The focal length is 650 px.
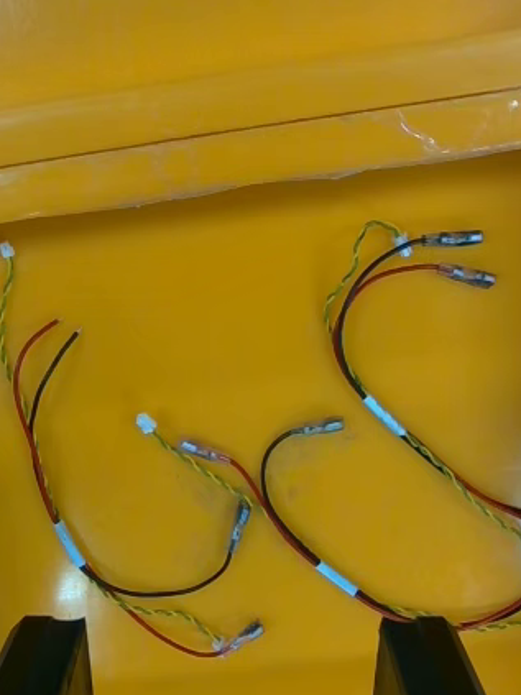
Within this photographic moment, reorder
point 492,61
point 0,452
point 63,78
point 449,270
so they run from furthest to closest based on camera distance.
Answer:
point 0,452 → point 449,270 → point 63,78 → point 492,61

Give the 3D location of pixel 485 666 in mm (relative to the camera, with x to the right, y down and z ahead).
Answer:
(107, 152, 318)

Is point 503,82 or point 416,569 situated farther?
point 416,569

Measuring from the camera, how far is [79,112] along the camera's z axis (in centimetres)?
17.5

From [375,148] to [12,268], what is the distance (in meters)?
0.15

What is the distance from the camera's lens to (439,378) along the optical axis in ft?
0.89

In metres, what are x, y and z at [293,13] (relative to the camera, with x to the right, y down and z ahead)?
(0.012, -0.118, 0.224)

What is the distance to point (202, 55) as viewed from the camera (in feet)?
0.75

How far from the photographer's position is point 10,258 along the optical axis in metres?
0.25

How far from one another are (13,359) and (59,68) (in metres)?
0.12

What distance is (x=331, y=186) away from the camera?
0.24 meters

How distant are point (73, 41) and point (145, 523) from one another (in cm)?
19.8

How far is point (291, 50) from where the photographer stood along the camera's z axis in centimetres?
22.8

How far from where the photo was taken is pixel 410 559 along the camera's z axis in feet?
0.97

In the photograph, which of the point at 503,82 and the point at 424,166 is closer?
the point at 503,82

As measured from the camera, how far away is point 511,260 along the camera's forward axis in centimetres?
25.5

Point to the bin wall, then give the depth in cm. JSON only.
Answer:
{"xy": [250, 150], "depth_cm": 17.8}

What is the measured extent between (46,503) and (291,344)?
12.8 cm
